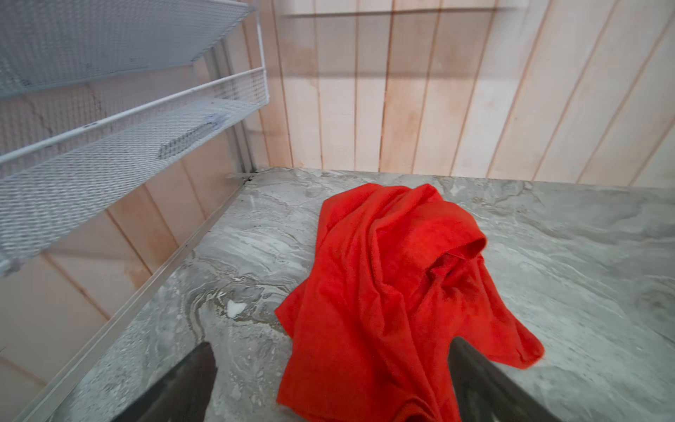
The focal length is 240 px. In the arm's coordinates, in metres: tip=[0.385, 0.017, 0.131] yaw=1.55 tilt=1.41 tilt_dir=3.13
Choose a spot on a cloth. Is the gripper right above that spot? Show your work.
Cloth: pixel (384, 273)
Where the gripper would land: below the image
Offset right in the image: about 0.044 m
Offset up in the image: about 0.089 m
Image right, in the arm's axes = (cos(yaw), sin(yaw)) = (cos(1.55), sin(1.55)) = (0.021, 1.000)
Image up, in the arm's axes = (-sin(yaw), cos(yaw)) = (-1.000, 0.021)
Move = offset right * image right + offset up * image up = 0.044 * (0.021, 1.000) + 0.089 * (-1.000, 0.021) = (-0.088, 0.046) m
New position = tip + move = (0.385, 0.017) + (-0.088, 0.046) = (0.297, 0.063) m
Distance to move = sqrt((-0.088)^2 + 0.046^2) = 0.099 m
Lined up (within 0.02 m)? 0.099 >= 0.02, so no
